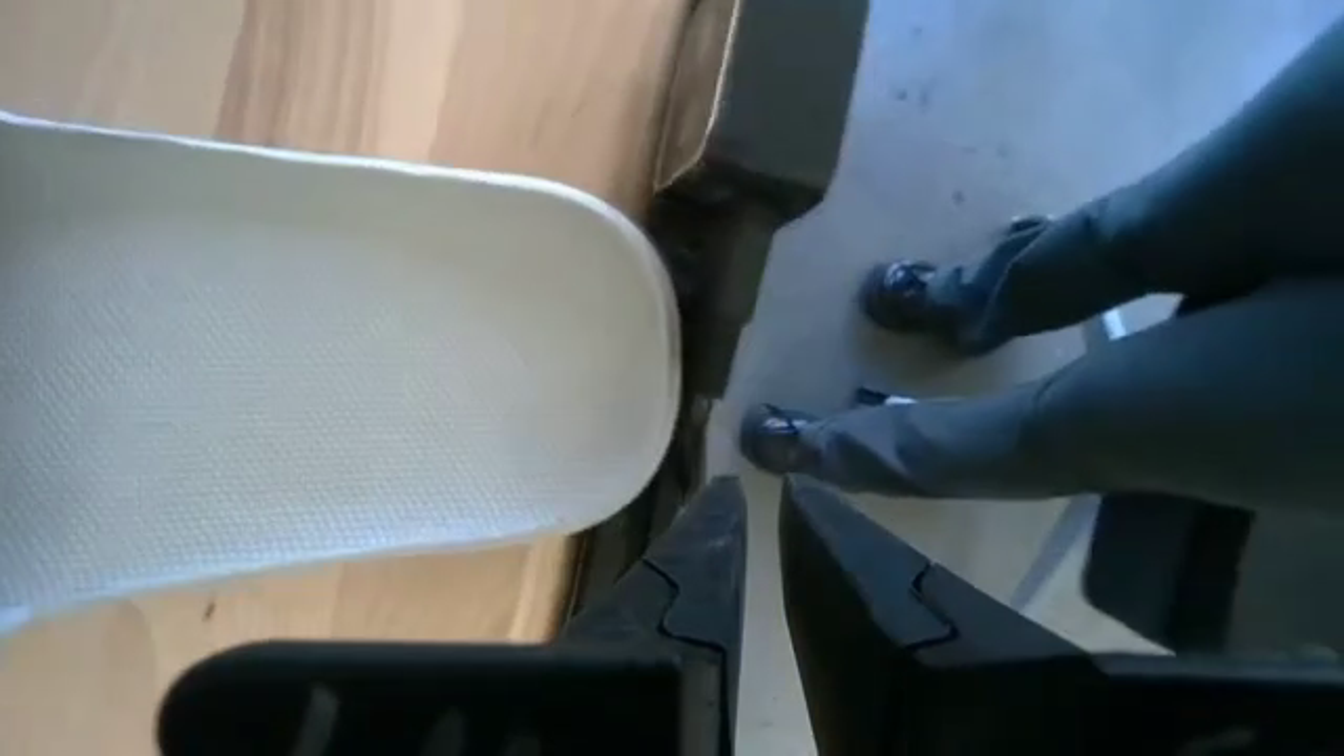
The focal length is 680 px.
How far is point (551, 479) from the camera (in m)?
0.159
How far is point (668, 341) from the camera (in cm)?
15.7
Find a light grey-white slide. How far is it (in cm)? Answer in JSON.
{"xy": [343, 360], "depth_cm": 15.1}
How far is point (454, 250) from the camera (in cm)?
15.4
